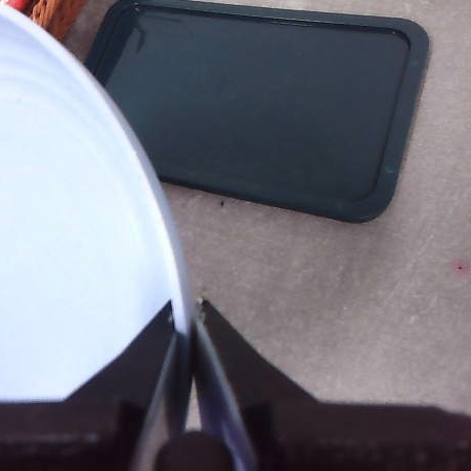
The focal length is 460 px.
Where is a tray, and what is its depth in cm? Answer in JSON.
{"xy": [282, 100], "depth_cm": 35.9}
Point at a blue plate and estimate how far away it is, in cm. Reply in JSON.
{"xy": [5, 213], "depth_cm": 17.5}
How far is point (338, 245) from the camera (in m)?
0.317
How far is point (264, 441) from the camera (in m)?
0.063
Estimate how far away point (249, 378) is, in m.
0.087
